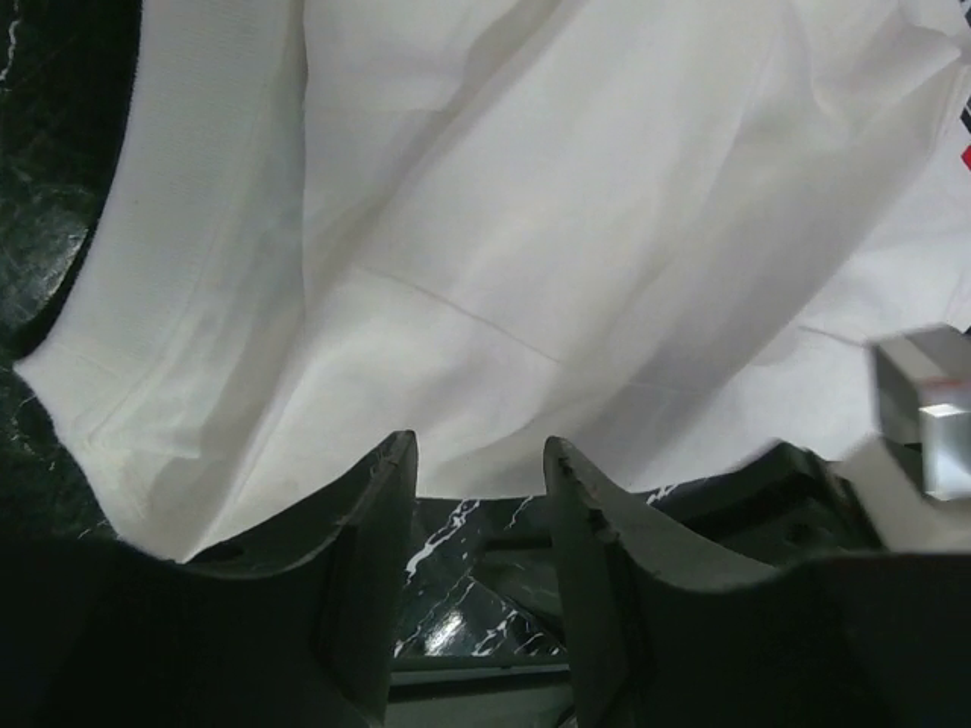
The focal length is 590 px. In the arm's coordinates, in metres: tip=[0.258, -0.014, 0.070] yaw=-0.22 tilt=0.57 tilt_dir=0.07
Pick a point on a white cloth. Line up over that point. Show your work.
White cloth: at (524, 220)
Spot straight below the gripper: (392, 335)
Offset right in the picture ≈ 0.046 m
Offset up in the picture ≈ 0.030 m
Picture right, in the arm's axes = (cos(yaw), sin(yaw)) = (cos(-0.22), sin(-0.22)) = (0.976, -0.218)
Picture up, in the arm's axes = (-sin(yaw), cos(yaw)) = (0.218, 0.976)
Move = offset right × picture right + offset up × picture up = 0.046 × (0.976, -0.218) + 0.030 × (0.218, 0.976) = (0.051, 0.019) m
New position = tip + move = (0.258, -0.014) + (0.051, 0.019) = (0.309, 0.005) m
Length of the move = √(0.051² + 0.019²) = 0.054 m
Lined up before moving (within 0.02 m)? 0.054 ≥ 0.02, so no
